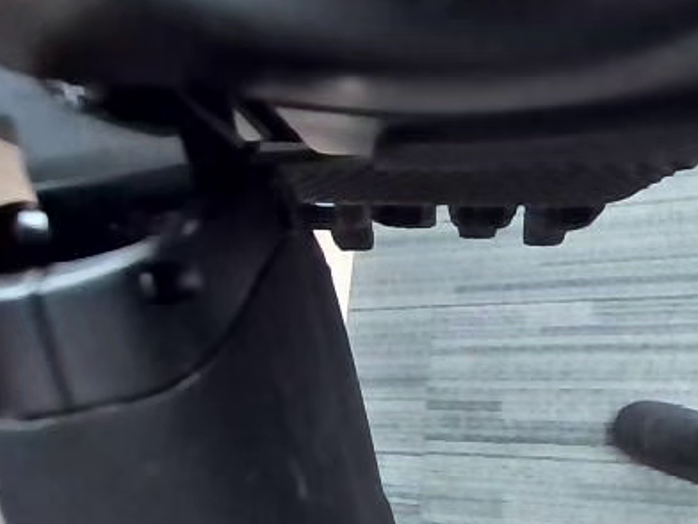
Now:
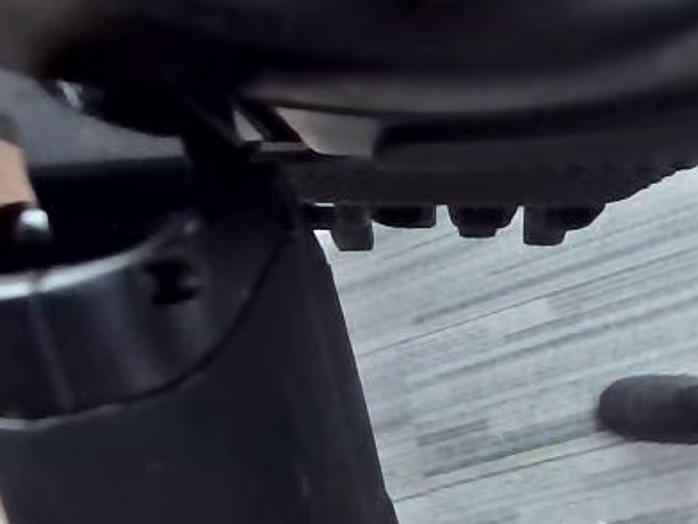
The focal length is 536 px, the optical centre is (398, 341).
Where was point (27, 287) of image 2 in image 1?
on the gripper
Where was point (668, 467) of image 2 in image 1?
[665, 499]
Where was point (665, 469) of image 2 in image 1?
[661, 499]
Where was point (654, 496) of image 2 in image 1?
[643, 522]
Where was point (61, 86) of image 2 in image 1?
on the gripper
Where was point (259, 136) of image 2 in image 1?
on the gripper
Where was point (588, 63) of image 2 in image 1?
on the gripper
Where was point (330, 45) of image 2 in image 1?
on the gripper
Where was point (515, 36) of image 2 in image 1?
on the gripper
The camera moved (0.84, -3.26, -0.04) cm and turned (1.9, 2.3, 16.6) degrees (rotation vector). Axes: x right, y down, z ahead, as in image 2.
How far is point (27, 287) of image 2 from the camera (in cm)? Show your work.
Same point in image 1: it moves with the camera, so can't triangulate
Estimated depth ~ 4.6 cm
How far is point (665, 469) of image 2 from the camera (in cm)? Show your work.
Same point in image 1: (661, 499)
Lens distortion: small
With the camera's turn undone = (661, 499) rotated by (-1.9, -2.3, -16.6) degrees = (673, 437)
Disparity in y = 437 - 469 = -32 px
Pixels from centre = 437 - 341 = 96 px
Depth = (focal length * move down - pixels from centre * move ahead) / disparity = (536 * (-3.26) - 96 * (-0.04)) / (-32) = (-1747.36 - (-3.84)) / (-32) = -1743.52 / (-32) = 54.5 cm
